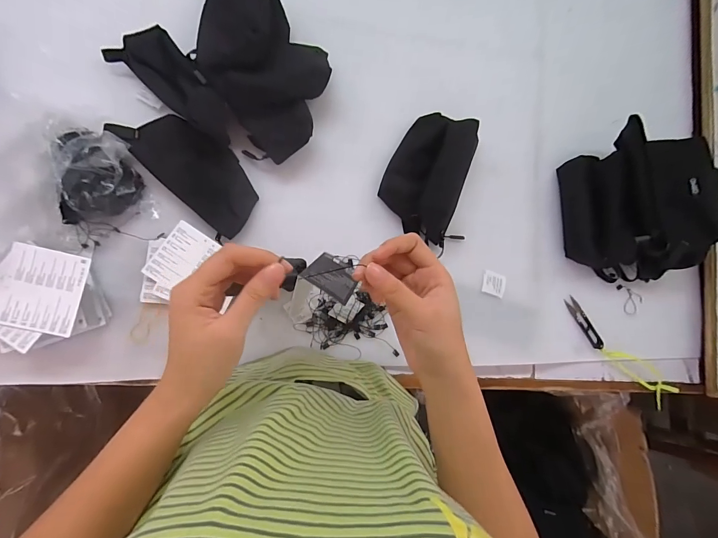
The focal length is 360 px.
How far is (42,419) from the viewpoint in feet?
2.31

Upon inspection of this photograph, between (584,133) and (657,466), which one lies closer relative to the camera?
(584,133)

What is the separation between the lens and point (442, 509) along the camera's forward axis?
0.722 ft

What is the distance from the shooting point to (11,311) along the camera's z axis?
44.3 cm

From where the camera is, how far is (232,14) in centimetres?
48.3

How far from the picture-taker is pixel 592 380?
0.65 meters

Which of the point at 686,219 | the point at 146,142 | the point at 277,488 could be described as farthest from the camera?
the point at 686,219

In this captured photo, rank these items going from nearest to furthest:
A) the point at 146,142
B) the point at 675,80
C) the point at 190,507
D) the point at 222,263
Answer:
1. the point at 190,507
2. the point at 222,263
3. the point at 146,142
4. the point at 675,80

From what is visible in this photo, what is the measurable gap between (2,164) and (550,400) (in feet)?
4.06

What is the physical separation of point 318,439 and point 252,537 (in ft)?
0.35

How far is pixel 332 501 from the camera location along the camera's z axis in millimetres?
222

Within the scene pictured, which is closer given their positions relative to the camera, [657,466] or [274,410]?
[274,410]

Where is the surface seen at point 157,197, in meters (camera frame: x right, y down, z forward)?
(-0.297, -0.106, 0.538)

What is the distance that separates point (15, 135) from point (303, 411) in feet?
1.56

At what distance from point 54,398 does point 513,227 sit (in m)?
0.95

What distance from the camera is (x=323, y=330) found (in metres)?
0.56

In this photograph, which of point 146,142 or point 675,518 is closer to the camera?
point 146,142

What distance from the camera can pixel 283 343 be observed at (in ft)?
1.82

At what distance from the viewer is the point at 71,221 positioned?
19.46 inches

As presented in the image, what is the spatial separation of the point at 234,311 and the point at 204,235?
1.040 ft

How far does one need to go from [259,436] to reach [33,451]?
2.373 feet

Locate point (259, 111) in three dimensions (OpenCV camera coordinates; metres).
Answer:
(-0.136, -0.216, 0.499)

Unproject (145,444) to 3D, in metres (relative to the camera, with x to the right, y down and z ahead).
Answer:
(-0.148, 0.122, 0.254)
